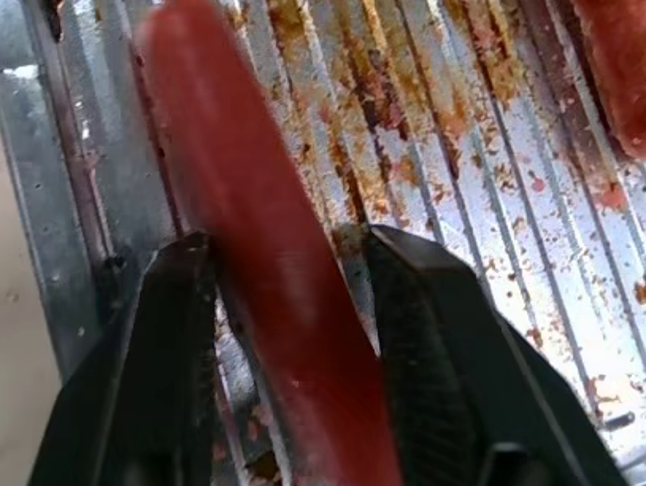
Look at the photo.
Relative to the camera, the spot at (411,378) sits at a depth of eight centimetres.
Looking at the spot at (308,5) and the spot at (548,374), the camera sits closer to the spot at (548,374).
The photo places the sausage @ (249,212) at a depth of nine centimetres.
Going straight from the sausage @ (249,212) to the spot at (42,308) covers four centimetres.
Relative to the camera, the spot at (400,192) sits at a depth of eleven centimetres.
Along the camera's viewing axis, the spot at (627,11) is eleven centimetres out.
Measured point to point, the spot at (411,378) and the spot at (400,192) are four centimetres apart.
